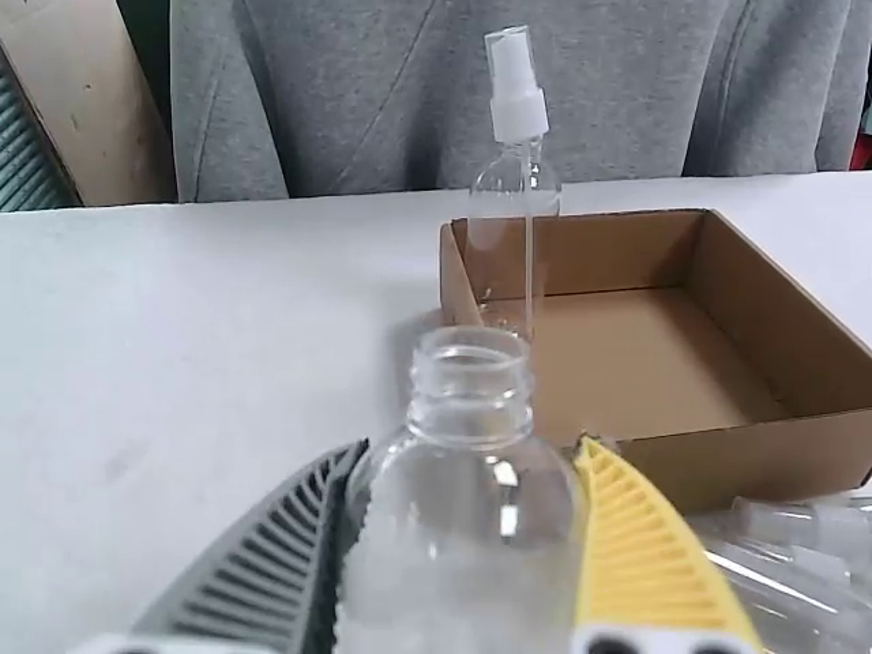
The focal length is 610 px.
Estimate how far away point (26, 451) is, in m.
0.31
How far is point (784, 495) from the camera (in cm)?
27.3
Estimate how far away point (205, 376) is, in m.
0.36
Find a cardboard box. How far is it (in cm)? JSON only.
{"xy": [679, 346], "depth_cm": 36.8}
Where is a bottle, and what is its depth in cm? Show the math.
Pixel: (515, 187)
Opposite edges: (477, 178), (561, 185)
Size in the image = sqrt((561 - 477)**2 + (185 - 178)**2) = 84 px
True size ~ 4.1 cm
Distance from the camera = focal length * true size / size in the image = 610 * 4.1 / 84 = 29.8 cm
